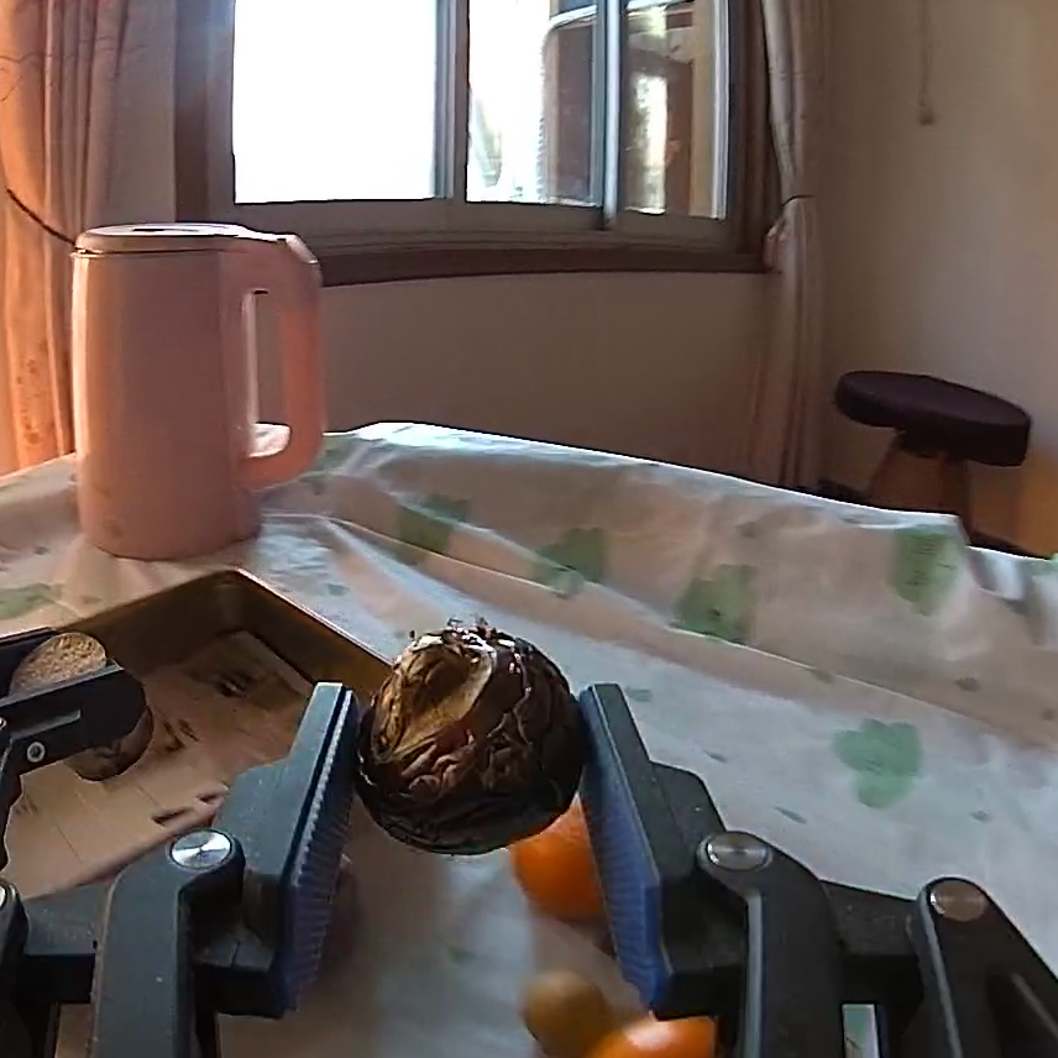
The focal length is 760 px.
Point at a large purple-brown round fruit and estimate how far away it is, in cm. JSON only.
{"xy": [475, 737], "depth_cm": 10.1}
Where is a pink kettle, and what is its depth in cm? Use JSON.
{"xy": [173, 441], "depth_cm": 47.1}
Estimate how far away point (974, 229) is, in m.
1.868
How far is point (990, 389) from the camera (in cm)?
195.6
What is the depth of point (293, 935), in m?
0.066
